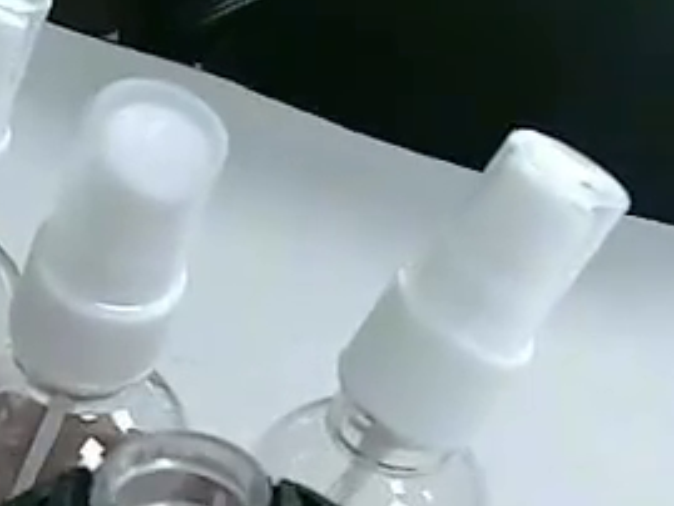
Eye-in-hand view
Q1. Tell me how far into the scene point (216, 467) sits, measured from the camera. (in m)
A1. Approximately 0.133 meters.

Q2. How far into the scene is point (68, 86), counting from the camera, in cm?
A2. Approximately 44.5 centimeters.

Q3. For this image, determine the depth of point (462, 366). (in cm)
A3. Approximately 16.7 centimeters.

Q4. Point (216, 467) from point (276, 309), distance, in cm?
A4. Approximately 22.5 centimeters.

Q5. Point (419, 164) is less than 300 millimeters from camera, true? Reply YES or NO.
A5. NO.

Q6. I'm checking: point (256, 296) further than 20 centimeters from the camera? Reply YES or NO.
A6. YES.

